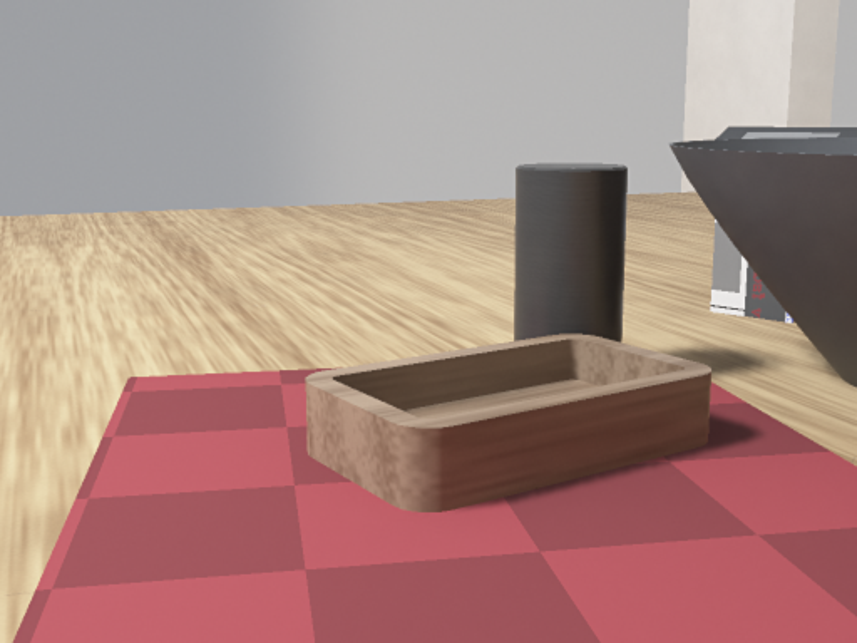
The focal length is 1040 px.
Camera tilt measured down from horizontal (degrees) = 11
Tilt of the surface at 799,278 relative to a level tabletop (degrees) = 51
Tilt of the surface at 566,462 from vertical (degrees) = 0
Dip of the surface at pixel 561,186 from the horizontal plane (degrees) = 90
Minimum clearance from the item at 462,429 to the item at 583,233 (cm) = 0.5
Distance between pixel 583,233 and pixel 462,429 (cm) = 12.9
